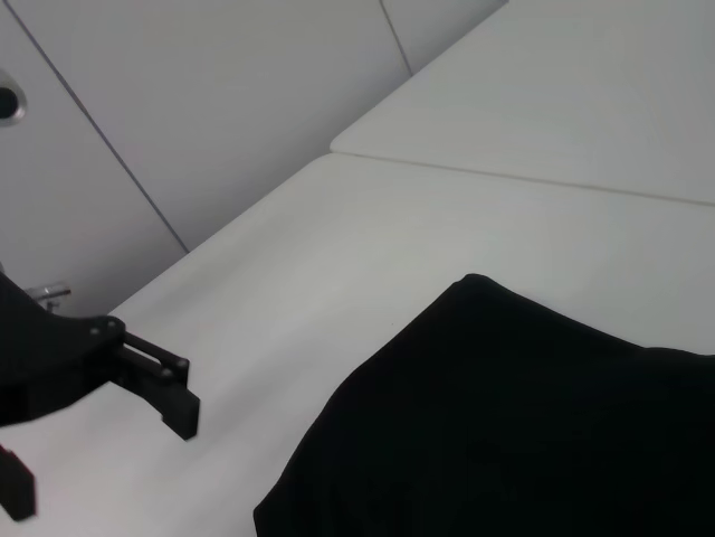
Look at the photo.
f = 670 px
Prompt: Depth of the spot at (514, 426) from the viewer?
Response: ~36.4 centimetres

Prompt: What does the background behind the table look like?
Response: It is made of plain, pale grey panels with thin dark seams between them.

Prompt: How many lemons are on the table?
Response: None are visible

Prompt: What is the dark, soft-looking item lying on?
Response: It is lying on a smooth white surface.

